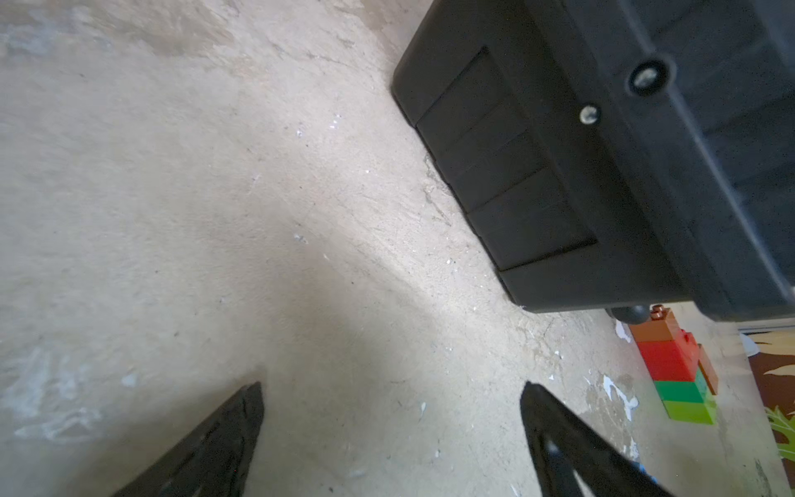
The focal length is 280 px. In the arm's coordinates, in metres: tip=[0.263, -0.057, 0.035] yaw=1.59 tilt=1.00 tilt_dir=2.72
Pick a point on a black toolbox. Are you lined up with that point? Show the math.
Black toolbox: pixel (603, 121)
Going straight down, the gripper lands at: (355, 395)
Error right in the picture ≈ 0.056 m
Error up in the picture ≈ 0.094 m
Picture right, in the arm's axes = (cos(yaw), sin(yaw)) = (cos(1.59), sin(1.59)) = (-0.019, 1.000)
Picture up, in the arm's axes = (-sin(yaw), cos(yaw)) = (-1.000, -0.019)
Move = error right * picture right + error up * picture up = 0.056 * (-0.019, 1.000) + 0.094 * (-1.000, -0.019) = (-0.095, 0.054) m
Target = tip + move = (0.263, -0.057) + (-0.095, 0.054) = (0.168, -0.003) m
Length of the move = sqrt((-0.095)^2 + 0.054^2) = 0.109 m
Lined up (within 0.02 m)? 0.109 >= 0.02, so no
